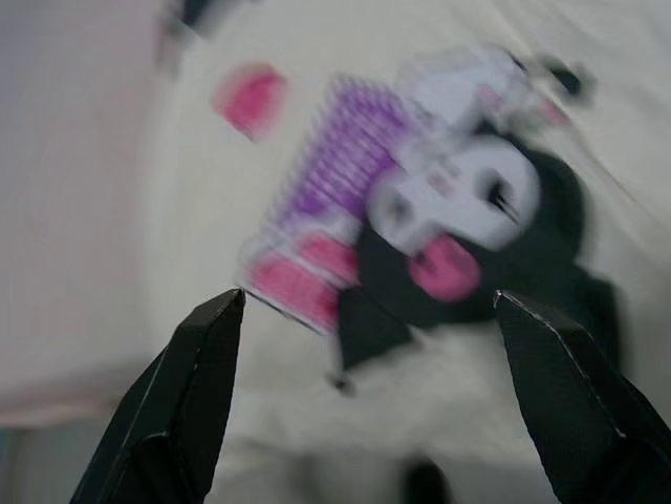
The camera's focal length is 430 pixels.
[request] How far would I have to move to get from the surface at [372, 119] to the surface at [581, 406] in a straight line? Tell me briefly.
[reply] Best guess: 26.3 cm.
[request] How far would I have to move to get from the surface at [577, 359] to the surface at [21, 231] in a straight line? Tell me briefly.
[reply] Best guess: 102.3 cm.
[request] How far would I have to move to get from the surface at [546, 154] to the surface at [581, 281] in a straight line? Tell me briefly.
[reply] Best guess: 7.3 cm.
